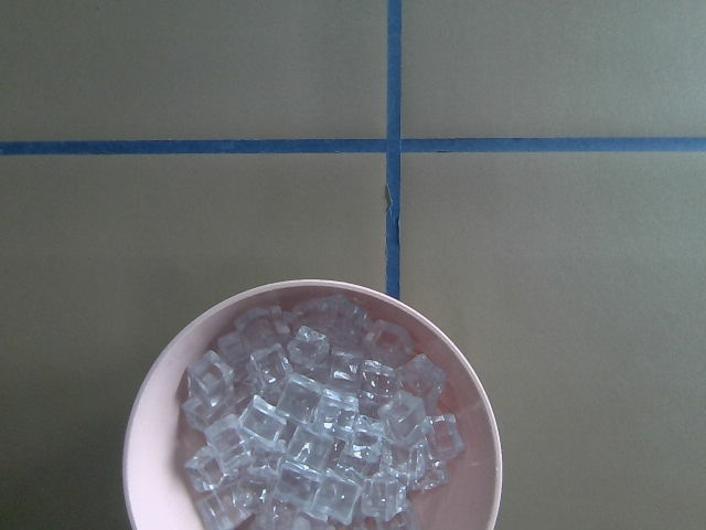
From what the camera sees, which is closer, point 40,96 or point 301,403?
point 301,403

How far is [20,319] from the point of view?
1.231 feet

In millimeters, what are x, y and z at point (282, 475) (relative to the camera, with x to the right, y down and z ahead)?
(-44, 130, 312)

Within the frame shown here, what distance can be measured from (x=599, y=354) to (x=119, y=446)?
0.35 m

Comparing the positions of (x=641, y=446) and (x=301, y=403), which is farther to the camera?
(x=641, y=446)

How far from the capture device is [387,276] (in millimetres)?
370

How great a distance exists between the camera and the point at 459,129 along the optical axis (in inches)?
14.59

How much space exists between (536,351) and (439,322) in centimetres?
7.2

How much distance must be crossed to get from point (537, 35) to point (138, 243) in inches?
12.93

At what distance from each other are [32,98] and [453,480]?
401 millimetres

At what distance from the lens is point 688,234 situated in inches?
14.42

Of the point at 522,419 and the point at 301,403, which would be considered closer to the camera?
the point at 301,403

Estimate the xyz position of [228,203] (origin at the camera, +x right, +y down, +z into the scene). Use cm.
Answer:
(-9.2, -4.4, 37.3)

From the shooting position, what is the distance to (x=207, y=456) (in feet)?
1.05

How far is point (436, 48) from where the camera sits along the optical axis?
37.2 centimetres

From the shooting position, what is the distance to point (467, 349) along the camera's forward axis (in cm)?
36.8

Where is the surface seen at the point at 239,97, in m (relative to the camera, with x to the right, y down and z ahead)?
(-0.084, -0.122, 0.375)

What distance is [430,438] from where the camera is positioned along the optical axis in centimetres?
31.5

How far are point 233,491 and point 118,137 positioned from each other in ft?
0.86

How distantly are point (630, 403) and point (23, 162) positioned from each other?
1.564 ft

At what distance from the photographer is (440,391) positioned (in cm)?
31.9
